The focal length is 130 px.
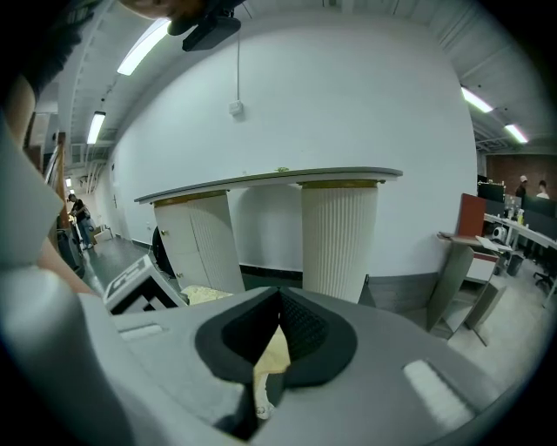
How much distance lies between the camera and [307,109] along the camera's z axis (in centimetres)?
65.6

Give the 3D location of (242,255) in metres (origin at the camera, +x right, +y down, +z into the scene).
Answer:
(-0.316, 0.277, 1.090)

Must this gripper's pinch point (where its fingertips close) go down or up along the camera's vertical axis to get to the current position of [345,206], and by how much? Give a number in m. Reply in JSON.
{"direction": "up", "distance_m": 0.101}

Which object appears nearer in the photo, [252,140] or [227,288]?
[227,288]

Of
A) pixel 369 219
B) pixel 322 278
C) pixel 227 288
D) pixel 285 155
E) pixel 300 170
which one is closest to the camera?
pixel 300 170

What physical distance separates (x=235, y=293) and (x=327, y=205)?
71.8 cm

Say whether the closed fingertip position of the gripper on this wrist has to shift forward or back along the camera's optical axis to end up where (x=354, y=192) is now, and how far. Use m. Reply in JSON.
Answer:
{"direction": "forward", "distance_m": 0.230}

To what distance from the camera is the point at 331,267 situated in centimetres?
42.3

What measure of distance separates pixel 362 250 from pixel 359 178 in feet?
0.799

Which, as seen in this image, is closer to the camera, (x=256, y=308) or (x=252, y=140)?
(x=256, y=308)

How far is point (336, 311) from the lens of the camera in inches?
2.55

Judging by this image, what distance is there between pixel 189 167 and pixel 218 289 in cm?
101.9

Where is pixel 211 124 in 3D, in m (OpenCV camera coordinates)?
(-0.526, -0.776, 0.818)

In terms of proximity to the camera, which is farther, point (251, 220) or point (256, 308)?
point (251, 220)

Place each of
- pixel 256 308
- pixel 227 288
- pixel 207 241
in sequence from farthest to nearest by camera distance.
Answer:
pixel 227 288 > pixel 207 241 > pixel 256 308

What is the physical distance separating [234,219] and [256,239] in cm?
24.0

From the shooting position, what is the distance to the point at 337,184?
0.344 meters

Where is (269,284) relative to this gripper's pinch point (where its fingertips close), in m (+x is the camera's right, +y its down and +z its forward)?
(-0.071, 0.426, 0.872)

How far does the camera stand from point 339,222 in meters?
0.371

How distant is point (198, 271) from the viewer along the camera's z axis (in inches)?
21.72

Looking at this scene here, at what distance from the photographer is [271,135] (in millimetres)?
757

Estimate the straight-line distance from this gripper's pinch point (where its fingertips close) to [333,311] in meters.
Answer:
0.057

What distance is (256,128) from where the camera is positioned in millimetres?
764

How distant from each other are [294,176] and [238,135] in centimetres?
76.5

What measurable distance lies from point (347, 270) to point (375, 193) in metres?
0.268

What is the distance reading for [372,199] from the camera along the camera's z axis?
0.350 metres

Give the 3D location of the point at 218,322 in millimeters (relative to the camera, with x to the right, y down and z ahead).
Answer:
(-31, 50, 53)
